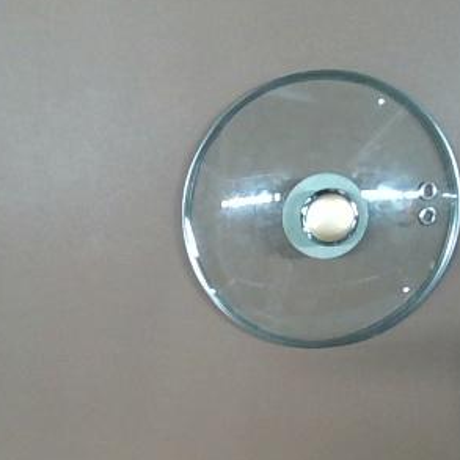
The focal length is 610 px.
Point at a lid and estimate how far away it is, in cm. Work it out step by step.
Location: (324, 197)
Opposite edges: (322, 71), (322, 346)
Span in the image = 346 - 71 = 275 px
Actual span: about 23.8 cm
Depth = focal length * actual span / span in the image = 610 * 23.8 / 275 = 52.8 cm
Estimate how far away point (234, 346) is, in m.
0.567
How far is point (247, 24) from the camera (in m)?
0.507
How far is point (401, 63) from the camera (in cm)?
50.4
